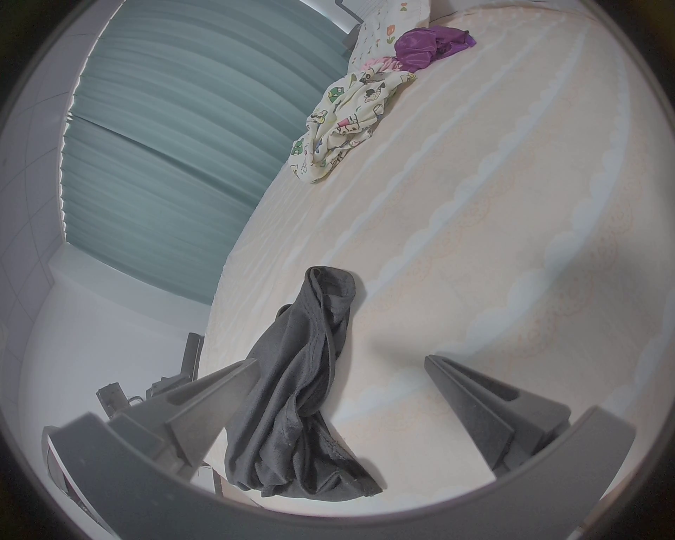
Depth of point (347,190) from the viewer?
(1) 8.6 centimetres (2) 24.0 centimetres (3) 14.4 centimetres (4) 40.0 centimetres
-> (2)
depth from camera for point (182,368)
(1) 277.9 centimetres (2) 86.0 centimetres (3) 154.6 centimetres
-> (3)
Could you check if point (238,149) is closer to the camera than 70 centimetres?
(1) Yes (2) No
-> (2)
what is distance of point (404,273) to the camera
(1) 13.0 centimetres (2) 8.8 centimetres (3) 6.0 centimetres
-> (1)
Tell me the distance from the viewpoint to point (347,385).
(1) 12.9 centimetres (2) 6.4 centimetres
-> (1)
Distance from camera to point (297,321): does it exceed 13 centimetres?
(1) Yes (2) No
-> (1)
